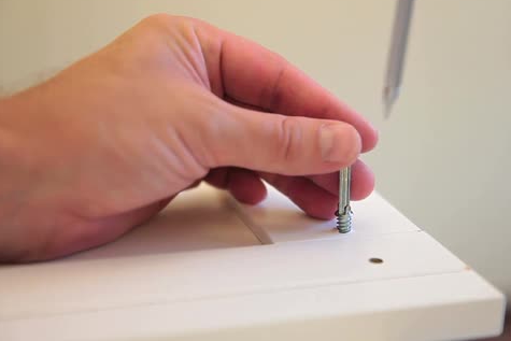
pixel 342,286 depth from viewpoint	26.8 centimetres
depth of the metal screw	32.0 centimetres
lens-to-pixel 216,280 distance	27.2 centimetres
direct distance pixel 260,24–the metal screw located at 344,201	17.6 centimetres
depth of pixel 260,24	46.2 centimetres
distance from camera to pixel 315,144	30.3 centimetres
point-to-point distance pixel 342,286–pixel 216,280	4.3 centimetres
